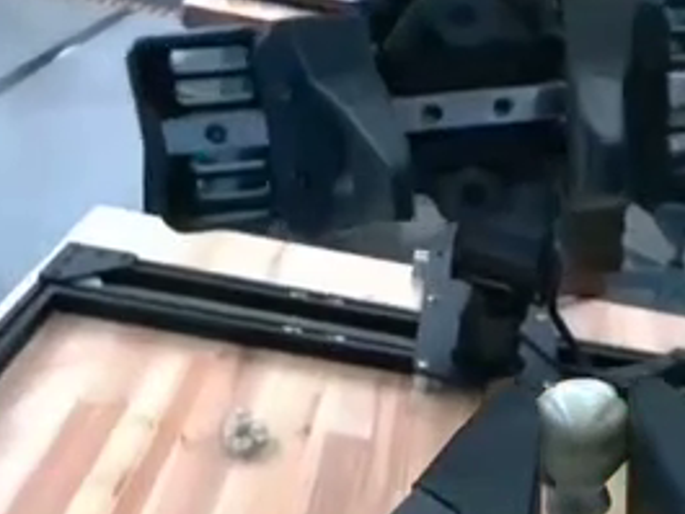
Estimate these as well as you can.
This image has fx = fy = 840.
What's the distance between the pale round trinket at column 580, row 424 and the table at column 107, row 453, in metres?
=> 0.559 metres
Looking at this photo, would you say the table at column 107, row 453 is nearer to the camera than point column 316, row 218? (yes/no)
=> no
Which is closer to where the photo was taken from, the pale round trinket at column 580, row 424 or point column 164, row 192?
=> the pale round trinket at column 580, row 424
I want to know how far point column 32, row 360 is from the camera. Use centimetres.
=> 69.3 centimetres
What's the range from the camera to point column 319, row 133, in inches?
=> 9.2 inches
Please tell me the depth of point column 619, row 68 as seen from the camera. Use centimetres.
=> 21.2 centimetres
